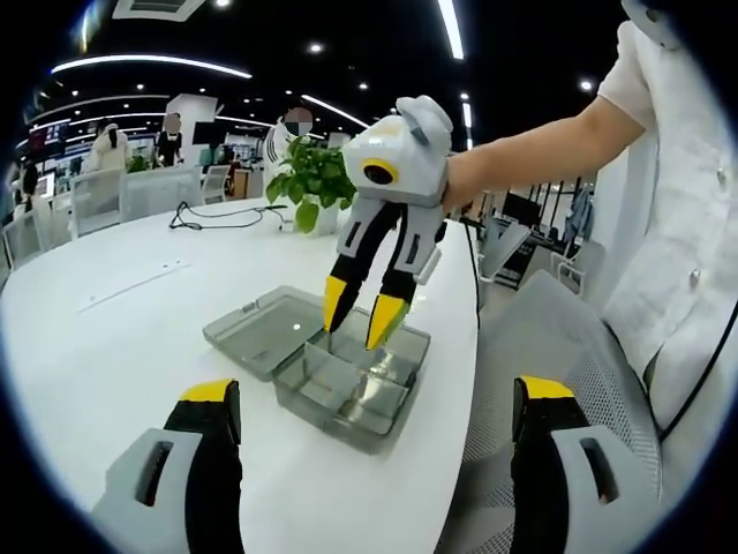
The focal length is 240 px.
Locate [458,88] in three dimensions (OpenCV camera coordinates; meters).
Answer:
(1.444, -3.222, 3.084)

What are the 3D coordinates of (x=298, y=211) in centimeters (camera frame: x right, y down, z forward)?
(-21.4, -17.8, 64.2)

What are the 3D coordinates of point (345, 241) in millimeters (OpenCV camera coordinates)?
(-26, -30, 214)

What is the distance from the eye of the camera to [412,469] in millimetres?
164

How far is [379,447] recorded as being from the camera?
184 millimetres

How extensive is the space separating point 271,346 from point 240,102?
6253mm

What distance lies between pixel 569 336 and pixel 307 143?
2.590ft

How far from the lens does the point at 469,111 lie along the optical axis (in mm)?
3689

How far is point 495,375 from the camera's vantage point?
0.926ft

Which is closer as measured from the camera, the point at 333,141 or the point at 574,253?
the point at 574,253

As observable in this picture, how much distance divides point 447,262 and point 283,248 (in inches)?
19.08

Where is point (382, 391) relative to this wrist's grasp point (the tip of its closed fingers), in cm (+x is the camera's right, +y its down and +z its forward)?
(0.5, 7.1, 13.3)

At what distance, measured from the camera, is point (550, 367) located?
8.39 inches

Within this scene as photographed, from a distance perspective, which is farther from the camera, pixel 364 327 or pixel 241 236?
pixel 241 236

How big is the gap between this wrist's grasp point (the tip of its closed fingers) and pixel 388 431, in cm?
7.6

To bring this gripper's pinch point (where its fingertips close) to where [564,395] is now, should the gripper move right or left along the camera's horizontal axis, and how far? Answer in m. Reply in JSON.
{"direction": "right", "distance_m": 0.077}

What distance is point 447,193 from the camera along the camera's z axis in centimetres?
20.5

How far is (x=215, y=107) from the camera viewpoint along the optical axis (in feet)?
11.557

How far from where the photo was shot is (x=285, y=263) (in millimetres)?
503

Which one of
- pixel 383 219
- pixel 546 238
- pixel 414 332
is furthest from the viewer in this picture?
pixel 546 238

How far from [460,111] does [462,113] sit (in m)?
0.077

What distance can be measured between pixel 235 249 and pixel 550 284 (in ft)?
2.117

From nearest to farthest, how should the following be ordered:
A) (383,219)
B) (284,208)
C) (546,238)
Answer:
1. (383,219)
2. (284,208)
3. (546,238)

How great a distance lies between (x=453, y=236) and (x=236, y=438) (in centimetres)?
121.3

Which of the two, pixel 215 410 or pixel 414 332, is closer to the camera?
pixel 215 410

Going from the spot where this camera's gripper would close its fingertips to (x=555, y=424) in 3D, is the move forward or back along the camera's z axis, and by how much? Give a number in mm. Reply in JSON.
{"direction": "back", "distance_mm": 60}

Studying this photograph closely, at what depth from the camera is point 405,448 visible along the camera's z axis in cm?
18.5
